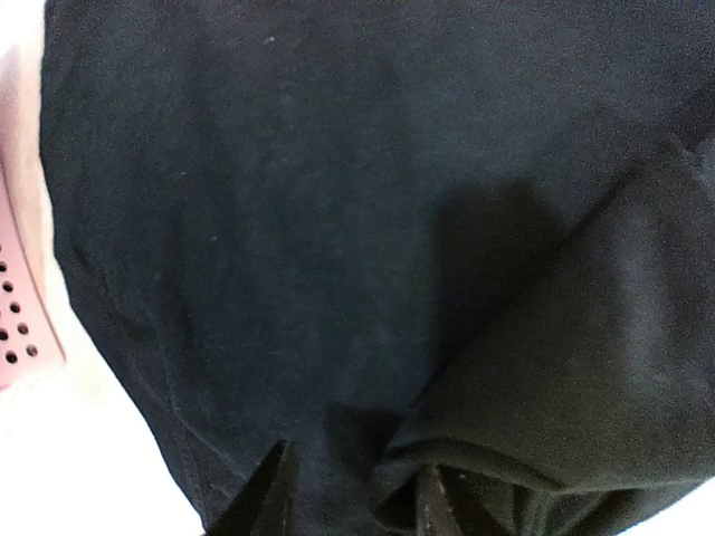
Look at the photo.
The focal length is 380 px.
What's the range from the camera to the point at 622,399? 3.1 in
What's the range from the camera to the dark cloth at 335,225? 4.7 in
What's the range from the camera to the point at 494,120? 4.0 in
What's the range from the camera to the point at 427,65? 4.2 in
